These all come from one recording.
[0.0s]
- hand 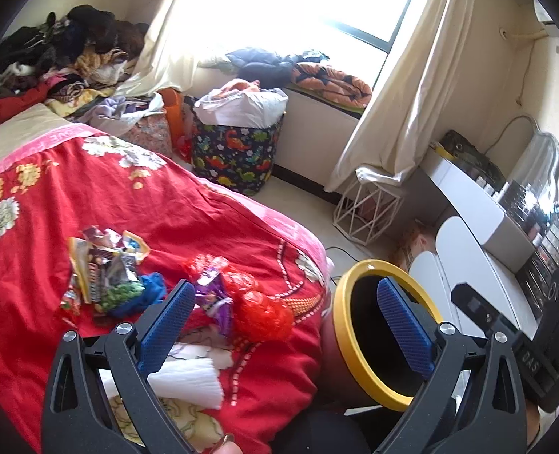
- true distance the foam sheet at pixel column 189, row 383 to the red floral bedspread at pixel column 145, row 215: 24.8 cm
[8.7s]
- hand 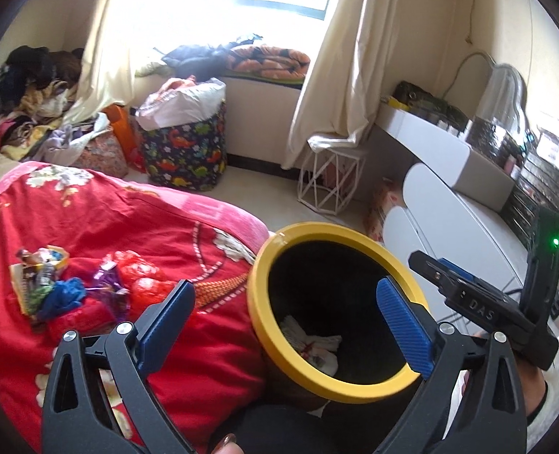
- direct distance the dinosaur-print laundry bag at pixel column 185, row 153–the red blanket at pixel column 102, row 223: 90.4 cm
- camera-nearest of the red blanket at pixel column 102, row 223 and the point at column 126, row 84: The red blanket at pixel column 102, row 223
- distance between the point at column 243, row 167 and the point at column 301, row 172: 45.9 cm
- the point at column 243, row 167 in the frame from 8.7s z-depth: 154.8 cm
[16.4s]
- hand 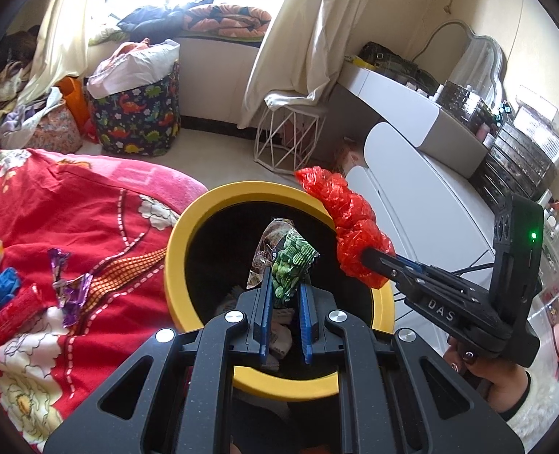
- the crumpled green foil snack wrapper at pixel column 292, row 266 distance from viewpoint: 10.4 cm
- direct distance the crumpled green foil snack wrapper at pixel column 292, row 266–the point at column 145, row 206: 23.6 cm
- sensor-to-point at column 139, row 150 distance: 98.5 cm
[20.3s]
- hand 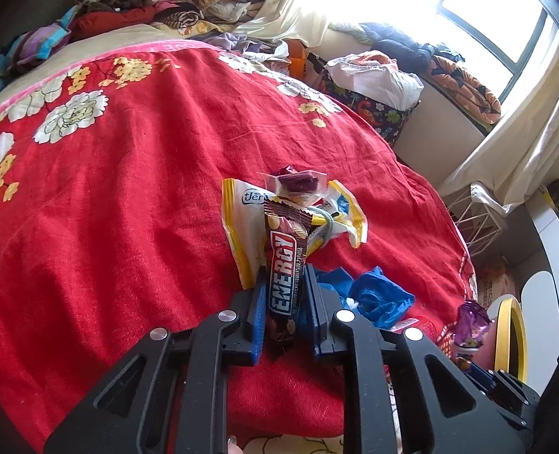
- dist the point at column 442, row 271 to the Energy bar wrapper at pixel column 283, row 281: 21.7 cm
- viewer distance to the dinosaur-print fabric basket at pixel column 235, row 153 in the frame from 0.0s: 113.0 cm
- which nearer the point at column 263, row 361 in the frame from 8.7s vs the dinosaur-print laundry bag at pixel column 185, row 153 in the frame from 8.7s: The point at column 263, row 361 in the frame from 8.7s
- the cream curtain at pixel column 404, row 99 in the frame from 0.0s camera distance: 96.2 cm
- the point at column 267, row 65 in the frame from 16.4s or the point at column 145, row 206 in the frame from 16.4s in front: The point at column 145, row 206 in the frame from 16.4s
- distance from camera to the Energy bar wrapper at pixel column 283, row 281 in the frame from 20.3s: 10.4 cm
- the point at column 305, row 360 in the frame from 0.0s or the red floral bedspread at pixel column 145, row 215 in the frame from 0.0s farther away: The red floral bedspread at pixel column 145, row 215 in the frame from 0.0s
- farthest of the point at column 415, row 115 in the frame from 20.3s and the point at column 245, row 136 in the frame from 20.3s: The point at column 415, row 115 in the frame from 20.3s
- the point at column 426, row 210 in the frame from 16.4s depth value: 44.9 cm
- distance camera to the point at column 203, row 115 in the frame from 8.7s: 97.4 cm
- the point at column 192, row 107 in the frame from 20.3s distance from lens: 18.0 cm
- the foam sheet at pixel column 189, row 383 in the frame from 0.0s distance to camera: 13.4 cm
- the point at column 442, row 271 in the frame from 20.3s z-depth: 20.9 cm
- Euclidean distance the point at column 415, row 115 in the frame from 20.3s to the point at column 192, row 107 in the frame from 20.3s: 138.6 cm
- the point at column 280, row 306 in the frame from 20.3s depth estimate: 10.2 cm
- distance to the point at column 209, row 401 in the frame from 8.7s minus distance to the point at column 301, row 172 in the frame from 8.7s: -118.0 cm
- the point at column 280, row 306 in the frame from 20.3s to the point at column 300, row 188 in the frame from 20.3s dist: 6.2 cm
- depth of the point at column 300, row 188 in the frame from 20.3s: 12.0 cm
